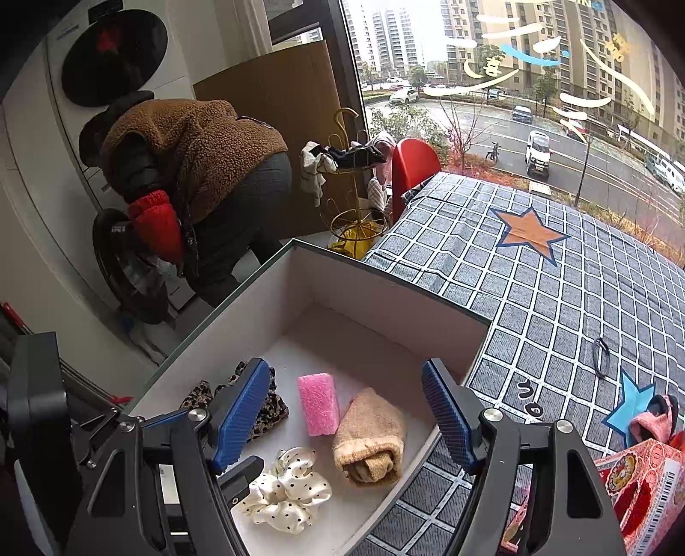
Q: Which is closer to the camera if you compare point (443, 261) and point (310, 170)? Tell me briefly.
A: Pretty sure it's point (443, 261).
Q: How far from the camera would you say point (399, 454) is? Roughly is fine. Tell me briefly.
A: I'd estimate 166 mm.
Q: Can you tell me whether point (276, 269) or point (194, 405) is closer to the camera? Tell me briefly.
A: Pretty sure it's point (194, 405).
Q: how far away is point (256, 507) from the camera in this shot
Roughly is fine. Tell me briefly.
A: About 151 mm from the camera.
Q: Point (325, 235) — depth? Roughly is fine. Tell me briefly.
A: I'd say 1339 mm.
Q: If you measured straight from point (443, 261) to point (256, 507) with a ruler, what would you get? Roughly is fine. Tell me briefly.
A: approx 353 mm
